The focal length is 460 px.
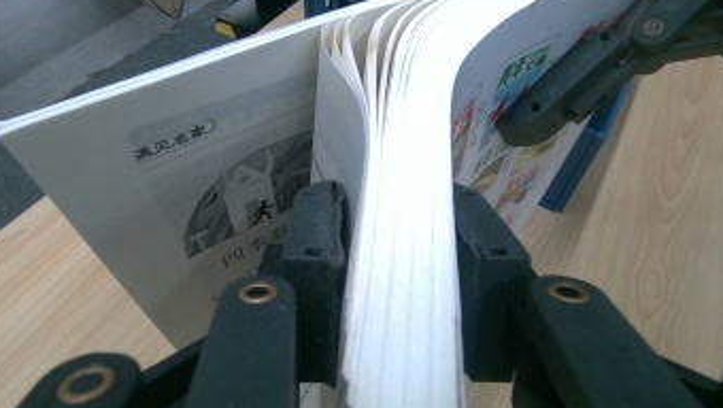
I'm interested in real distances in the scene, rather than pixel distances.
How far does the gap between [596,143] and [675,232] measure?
0.417 ft

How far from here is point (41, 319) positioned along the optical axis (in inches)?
12.63

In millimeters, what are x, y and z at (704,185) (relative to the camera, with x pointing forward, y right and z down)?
(421, 303, -16)

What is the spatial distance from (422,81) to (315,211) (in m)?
0.034

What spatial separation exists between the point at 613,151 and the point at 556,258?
145 millimetres

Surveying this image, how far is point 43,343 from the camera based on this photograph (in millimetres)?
311

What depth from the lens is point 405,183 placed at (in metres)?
0.079

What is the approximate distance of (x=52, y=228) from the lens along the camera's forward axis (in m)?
0.368

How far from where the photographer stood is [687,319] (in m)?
0.343

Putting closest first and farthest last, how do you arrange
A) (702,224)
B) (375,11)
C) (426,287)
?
(426,287)
(375,11)
(702,224)

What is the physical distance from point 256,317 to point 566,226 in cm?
37.3

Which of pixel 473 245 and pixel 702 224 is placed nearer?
pixel 473 245

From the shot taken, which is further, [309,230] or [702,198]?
[702,198]

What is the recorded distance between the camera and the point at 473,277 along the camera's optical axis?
74 millimetres

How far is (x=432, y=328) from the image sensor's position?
64mm

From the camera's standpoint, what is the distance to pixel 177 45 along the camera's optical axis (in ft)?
4.950

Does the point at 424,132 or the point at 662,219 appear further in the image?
the point at 662,219

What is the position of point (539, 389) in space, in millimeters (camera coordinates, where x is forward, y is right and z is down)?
(65, 24, 25)

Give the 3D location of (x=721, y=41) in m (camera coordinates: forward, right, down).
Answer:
(0.134, 0.101, -0.046)

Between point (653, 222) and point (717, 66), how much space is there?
0.266 m

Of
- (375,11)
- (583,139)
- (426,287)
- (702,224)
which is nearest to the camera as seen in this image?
(426,287)

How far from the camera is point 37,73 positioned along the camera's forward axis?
4.598 ft

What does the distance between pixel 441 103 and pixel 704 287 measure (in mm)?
372
